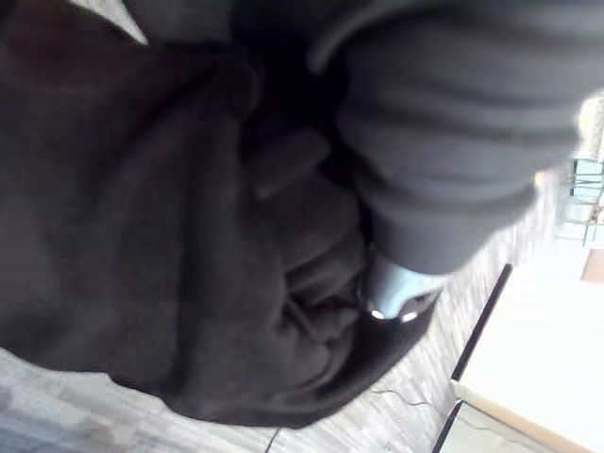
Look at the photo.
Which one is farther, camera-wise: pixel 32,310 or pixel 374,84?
Pixel 32,310.
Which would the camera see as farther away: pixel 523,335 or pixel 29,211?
Pixel 523,335.
